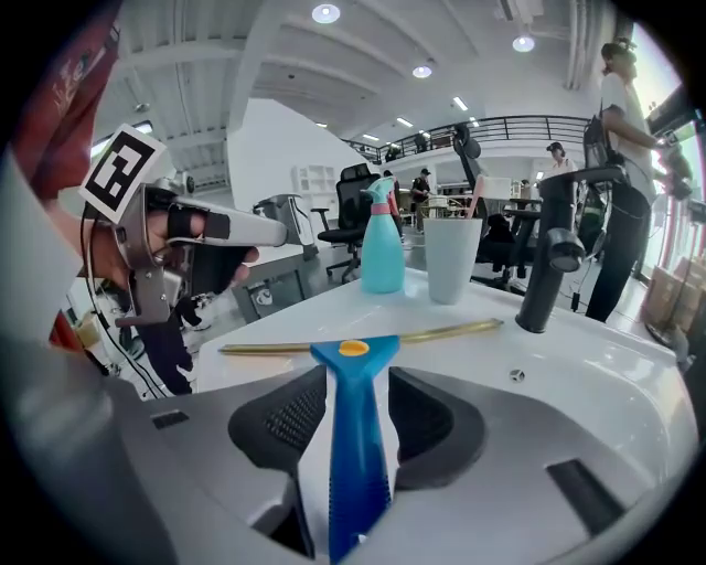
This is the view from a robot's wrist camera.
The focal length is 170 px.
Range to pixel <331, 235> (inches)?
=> That's 57.5 inches.
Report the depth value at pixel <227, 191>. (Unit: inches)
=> The depth is 160.7 inches.
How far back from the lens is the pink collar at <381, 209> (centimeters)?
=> About 25.7 centimeters.
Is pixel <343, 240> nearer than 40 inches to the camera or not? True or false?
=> false
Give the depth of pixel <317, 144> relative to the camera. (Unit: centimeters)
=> It's roughly 328.3 centimeters from the lens.
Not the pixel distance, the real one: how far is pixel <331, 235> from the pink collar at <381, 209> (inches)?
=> Estimated: 50.1 inches.
